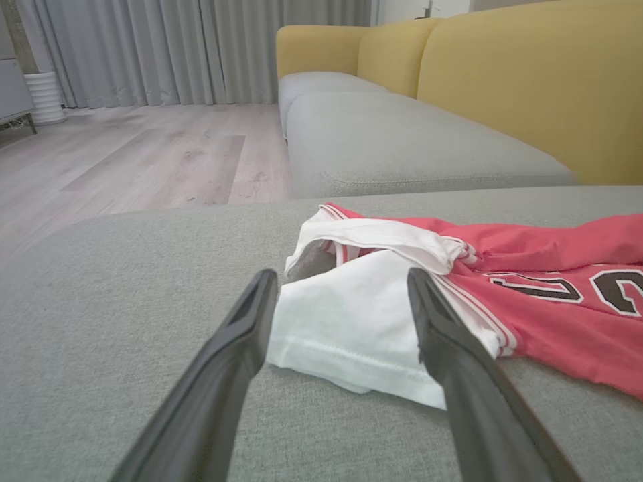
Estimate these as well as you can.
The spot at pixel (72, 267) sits 0.30 meters from the camera.
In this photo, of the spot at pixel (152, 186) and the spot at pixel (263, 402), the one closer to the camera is the spot at pixel (263, 402).
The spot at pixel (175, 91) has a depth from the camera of 3.27 meters.
